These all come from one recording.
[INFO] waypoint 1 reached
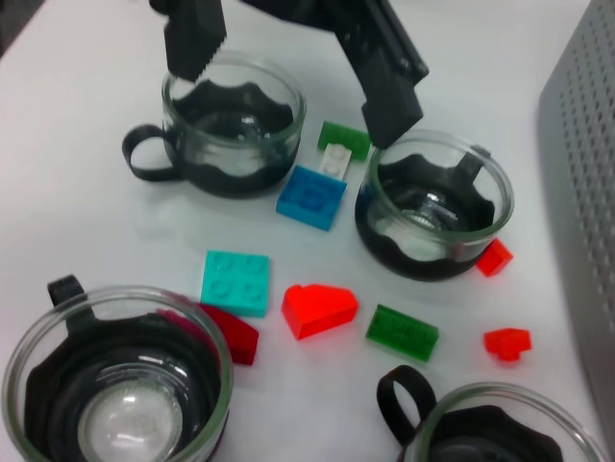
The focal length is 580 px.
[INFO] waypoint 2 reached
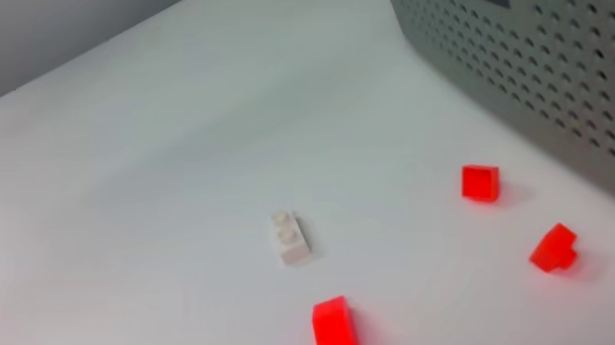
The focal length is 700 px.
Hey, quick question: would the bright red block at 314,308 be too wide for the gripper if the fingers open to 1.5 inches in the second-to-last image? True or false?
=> false
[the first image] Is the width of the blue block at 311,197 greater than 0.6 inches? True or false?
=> true
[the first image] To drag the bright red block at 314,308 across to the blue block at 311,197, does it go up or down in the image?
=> up
